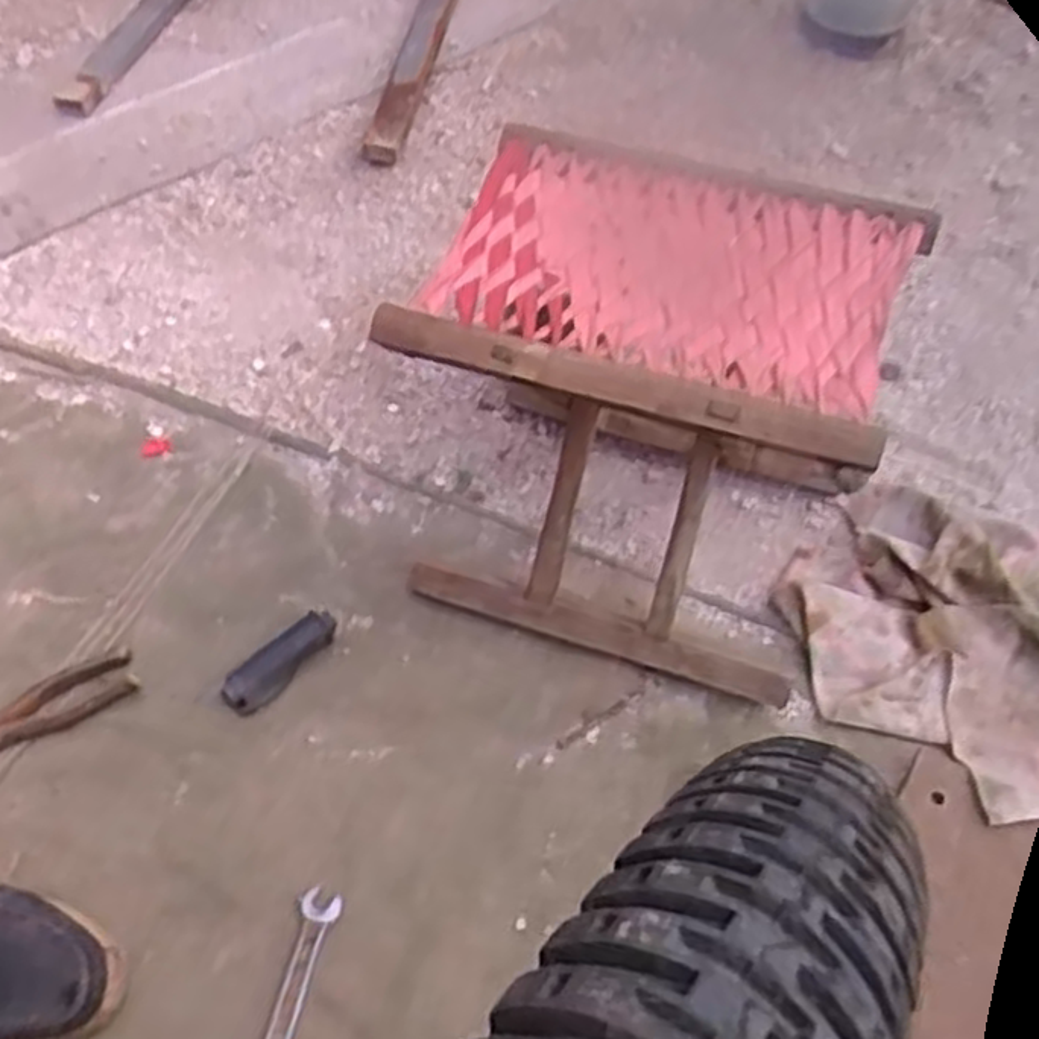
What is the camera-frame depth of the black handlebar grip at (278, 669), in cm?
86.3
